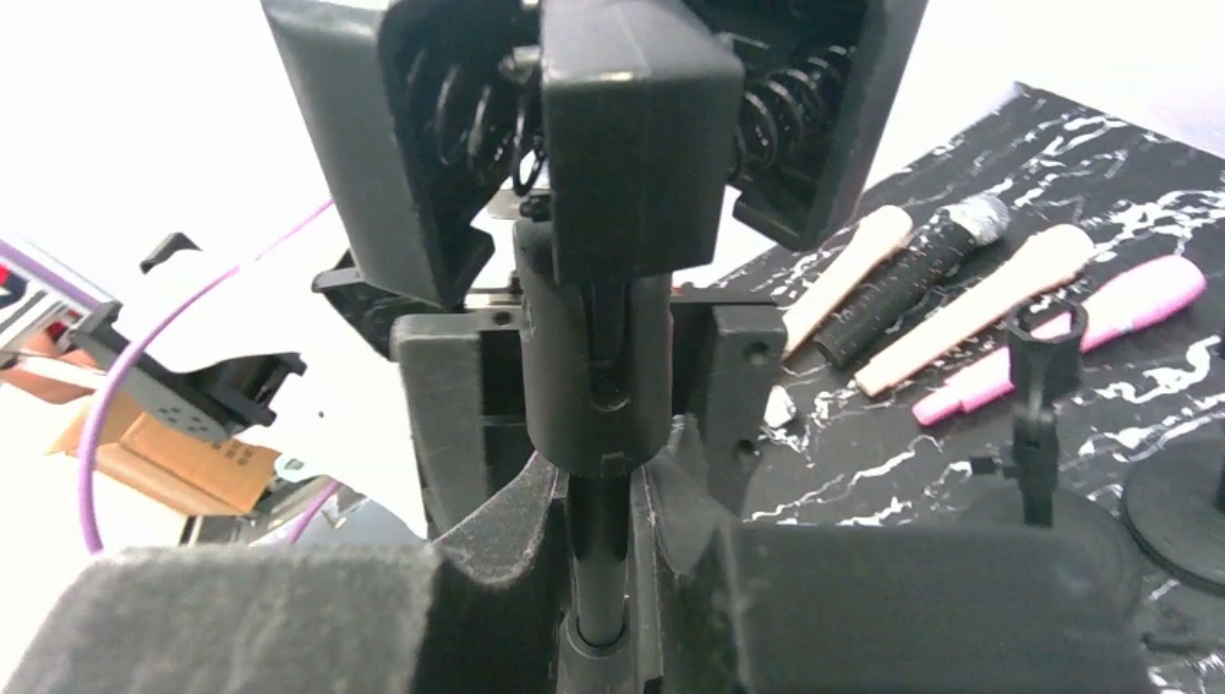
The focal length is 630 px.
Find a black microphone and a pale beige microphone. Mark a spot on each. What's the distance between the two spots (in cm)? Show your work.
Black microphone: at (971, 223), depth ≈ 62.0 cm
Pale beige microphone: at (1052, 256), depth ≈ 55.9 cm
Offset in the image plane ≈ 5.7 cm
Depth offset = 62.0 − 55.9 = 6.1 cm
Distance = √(offset in the image plane² + depth offset²) = √(5.7² + 6.1²) = 8.3 cm
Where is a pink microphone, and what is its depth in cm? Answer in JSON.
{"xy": [1154, 289], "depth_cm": 49.8}
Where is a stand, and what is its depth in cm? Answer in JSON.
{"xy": [1043, 506], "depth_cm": 38.5}
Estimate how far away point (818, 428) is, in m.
0.611
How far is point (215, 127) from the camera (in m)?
0.635
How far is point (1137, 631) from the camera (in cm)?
40.2
